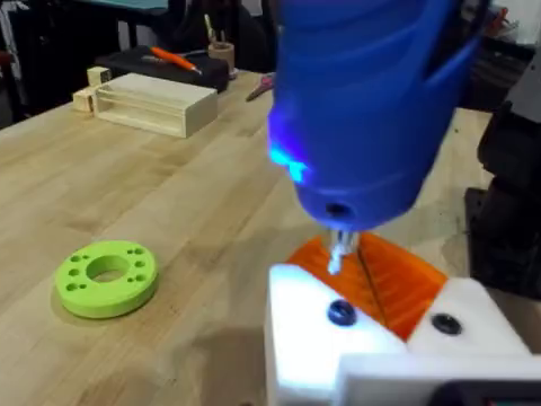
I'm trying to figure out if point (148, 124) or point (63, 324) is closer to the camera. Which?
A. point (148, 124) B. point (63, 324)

B

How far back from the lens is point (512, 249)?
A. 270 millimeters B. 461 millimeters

B

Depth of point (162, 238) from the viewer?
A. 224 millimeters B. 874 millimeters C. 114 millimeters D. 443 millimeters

D

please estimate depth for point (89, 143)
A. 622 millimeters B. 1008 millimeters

A

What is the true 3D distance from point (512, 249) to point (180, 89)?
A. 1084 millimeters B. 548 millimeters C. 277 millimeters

B

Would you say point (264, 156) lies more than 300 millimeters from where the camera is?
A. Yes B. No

A

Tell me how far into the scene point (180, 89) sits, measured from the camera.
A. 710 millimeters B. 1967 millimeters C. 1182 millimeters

A

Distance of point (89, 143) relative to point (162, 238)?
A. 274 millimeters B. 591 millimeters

A

